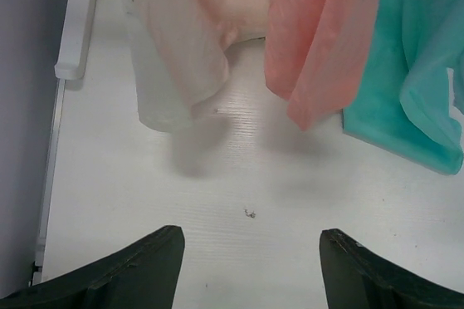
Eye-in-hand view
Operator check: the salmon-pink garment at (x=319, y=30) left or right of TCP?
Right.

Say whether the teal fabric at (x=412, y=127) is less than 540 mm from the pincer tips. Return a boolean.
True

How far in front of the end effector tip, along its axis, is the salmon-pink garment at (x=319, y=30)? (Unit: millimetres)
141 mm.

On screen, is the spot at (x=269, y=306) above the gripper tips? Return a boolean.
False.

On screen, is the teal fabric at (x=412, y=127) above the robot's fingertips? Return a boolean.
True.

